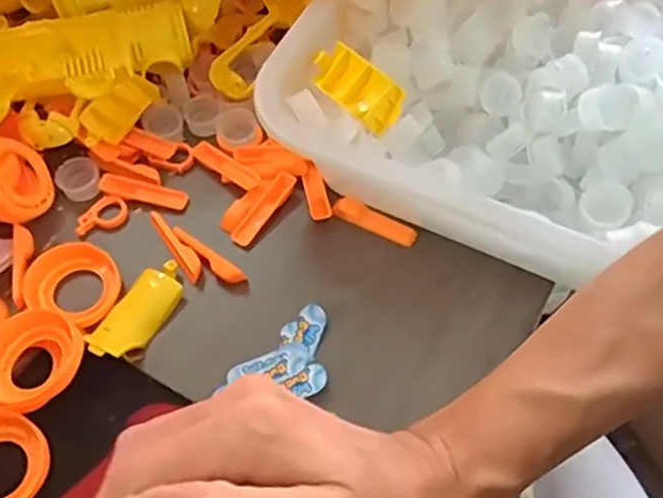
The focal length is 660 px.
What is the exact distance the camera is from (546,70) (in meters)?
0.444

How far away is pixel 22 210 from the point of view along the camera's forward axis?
446 mm

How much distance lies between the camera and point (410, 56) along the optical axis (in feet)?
1.497

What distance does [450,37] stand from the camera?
449 millimetres

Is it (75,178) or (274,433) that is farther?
(75,178)

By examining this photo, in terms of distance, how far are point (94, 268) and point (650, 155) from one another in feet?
1.194

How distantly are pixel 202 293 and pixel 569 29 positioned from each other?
31.7 centimetres

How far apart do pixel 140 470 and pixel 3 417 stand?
22.3 cm

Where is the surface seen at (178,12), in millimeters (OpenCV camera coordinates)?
(-117, -180, 505)

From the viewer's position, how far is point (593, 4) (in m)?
0.482

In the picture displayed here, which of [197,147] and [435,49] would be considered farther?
[197,147]

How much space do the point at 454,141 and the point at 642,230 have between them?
13.8 cm

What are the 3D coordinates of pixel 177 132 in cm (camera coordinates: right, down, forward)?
(-11.8, -8.9, 50.4)

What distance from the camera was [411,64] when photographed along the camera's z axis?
1.492 ft

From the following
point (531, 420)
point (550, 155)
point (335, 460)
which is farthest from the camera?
point (550, 155)

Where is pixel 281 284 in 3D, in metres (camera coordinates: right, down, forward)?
(-0.033, 0.024, 0.437)

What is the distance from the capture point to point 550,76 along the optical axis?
0.441 m

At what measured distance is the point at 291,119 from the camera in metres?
0.402

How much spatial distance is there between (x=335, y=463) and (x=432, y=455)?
46 millimetres

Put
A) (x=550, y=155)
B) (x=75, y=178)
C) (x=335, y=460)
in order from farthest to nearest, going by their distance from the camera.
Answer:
(x=75, y=178) > (x=550, y=155) > (x=335, y=460)

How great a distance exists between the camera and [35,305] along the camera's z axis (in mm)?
420

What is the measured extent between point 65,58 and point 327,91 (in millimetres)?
202

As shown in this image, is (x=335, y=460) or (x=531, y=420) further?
(x=531, y=420)
